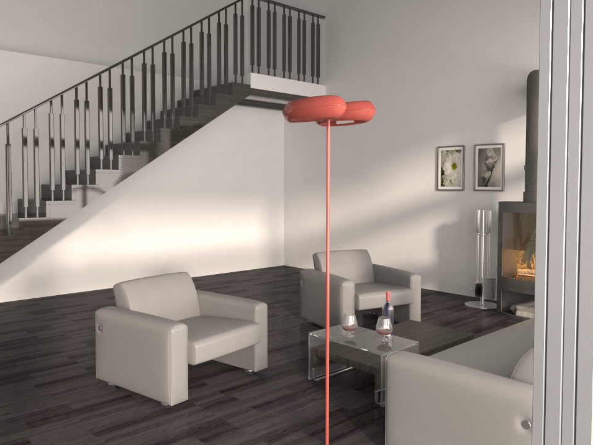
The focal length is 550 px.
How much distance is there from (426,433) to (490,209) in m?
4.55

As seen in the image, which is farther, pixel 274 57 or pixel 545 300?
pixel 274 57

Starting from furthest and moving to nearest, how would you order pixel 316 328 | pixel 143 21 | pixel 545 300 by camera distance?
pixel 143 21, pixel 316 328, pixel 545 300

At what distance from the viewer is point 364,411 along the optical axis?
350 cm

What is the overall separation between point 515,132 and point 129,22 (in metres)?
5.99

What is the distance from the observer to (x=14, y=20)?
746 centimetres

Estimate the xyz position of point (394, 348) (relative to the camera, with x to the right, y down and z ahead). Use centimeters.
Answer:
(64, 83, 362)

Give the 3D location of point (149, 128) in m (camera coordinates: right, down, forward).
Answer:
(-2.03, -1.29, 7.60)

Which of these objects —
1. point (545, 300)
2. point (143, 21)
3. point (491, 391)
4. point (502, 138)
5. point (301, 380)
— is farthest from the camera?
point (143, 21)

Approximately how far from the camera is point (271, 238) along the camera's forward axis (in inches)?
373

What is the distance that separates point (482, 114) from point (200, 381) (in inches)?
188

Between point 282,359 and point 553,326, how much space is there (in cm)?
328

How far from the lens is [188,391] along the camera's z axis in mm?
3838

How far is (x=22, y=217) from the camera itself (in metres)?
5.97

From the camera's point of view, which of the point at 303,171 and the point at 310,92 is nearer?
the point at 310,92

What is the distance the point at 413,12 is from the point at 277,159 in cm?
331

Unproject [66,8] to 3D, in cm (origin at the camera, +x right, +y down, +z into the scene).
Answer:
(-333, -310, 792)

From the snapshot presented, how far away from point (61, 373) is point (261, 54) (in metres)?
7.14

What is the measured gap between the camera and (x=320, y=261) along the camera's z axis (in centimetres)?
570

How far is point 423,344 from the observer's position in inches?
160

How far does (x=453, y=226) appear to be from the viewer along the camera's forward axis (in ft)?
23.5

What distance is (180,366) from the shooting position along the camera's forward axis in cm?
353

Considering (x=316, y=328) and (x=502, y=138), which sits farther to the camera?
(x=502, y=138)
